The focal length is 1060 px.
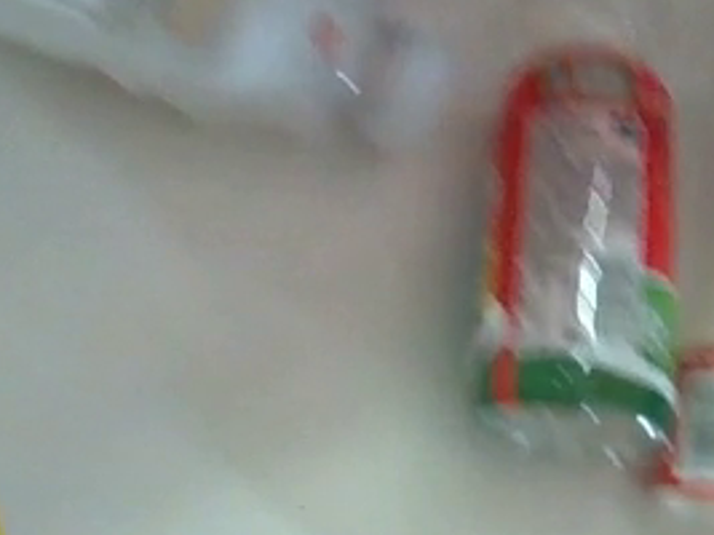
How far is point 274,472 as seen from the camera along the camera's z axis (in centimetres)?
33.7

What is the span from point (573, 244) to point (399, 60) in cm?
7.7

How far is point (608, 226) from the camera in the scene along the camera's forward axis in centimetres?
31.1

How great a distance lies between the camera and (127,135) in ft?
1.14

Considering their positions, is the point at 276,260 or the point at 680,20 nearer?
the point at 276,260

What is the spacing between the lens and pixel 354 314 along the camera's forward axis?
0.35 metres

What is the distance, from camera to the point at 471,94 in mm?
383

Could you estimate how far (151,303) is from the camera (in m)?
0.34

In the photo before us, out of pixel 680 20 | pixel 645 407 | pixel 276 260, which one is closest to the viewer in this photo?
pixel 645 407

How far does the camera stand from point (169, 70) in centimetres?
30.7

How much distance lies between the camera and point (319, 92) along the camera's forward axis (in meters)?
0.32

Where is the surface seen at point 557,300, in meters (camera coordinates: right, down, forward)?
(0.058, 0.010, 0.305)

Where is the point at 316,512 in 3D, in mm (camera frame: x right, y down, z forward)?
(-12, 75, 337)

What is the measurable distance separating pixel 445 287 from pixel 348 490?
7.4 centimetres

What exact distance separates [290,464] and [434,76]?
0.13 meters

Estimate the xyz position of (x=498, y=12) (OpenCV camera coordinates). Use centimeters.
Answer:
(5.5, -9.8, 39.4)

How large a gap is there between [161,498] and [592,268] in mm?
144

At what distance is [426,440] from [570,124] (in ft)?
0.37

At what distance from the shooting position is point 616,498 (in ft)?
1.19

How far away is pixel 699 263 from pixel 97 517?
0.682ft

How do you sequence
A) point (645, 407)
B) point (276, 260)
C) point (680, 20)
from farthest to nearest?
point (680, 20) → point (276, 260) → point (645, 407)

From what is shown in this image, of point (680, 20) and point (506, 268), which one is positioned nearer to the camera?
point (506, 268)

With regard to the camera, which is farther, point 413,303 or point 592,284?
point 413,303
